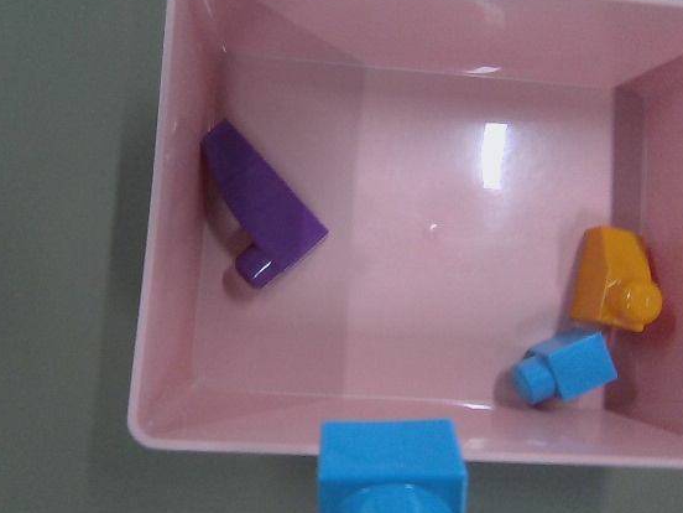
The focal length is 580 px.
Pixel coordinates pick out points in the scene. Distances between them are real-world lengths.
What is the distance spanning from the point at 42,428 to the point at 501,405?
0.300m

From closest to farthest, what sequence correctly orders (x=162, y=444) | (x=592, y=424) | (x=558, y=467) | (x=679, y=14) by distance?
(x=162, y=444) < (x=679, y=14) < (x=592, y=424) < (x=558, y=467)

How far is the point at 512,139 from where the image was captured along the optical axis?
0.404m

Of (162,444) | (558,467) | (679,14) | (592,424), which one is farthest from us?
(558,467)

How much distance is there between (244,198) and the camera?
1.169ft

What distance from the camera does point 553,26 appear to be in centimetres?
33.7

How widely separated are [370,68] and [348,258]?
0.435ft

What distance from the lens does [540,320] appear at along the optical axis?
0.396m

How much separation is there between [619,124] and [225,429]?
33.7 cm

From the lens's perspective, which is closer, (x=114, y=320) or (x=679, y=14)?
(x=679, y=14)

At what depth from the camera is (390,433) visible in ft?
0.491

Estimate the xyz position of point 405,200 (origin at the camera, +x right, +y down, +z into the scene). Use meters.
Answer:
(0.044, -0.039, 0.395)

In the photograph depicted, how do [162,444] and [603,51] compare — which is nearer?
[162,444]

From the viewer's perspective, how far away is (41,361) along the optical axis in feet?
1.212

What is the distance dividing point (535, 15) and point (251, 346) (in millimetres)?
264

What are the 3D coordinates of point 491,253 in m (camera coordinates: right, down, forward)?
(0.104, -0.002, 0.397)

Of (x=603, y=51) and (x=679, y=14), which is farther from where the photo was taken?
(x=603, y=51)

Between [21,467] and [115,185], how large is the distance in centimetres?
18.9

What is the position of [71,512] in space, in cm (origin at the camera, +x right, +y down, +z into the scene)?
(-17.1, 16.2, 36.4)

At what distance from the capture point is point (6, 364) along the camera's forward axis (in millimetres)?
367

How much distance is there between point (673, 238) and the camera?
0.376 metres

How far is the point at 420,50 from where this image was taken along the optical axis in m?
0.376
